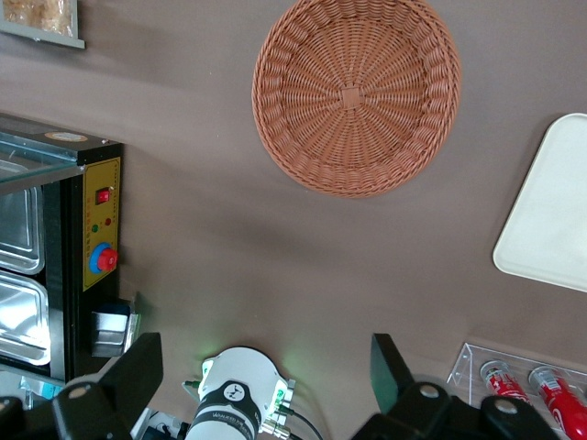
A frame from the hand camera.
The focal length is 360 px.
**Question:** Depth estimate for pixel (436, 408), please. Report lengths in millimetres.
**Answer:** 97

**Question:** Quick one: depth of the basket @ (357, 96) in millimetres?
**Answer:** 546

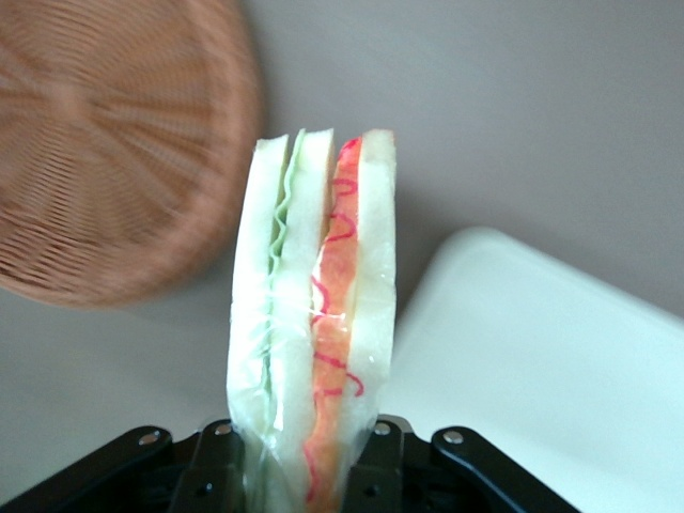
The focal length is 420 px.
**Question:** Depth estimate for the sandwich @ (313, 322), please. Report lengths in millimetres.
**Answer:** 107

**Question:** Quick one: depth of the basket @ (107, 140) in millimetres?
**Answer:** 311

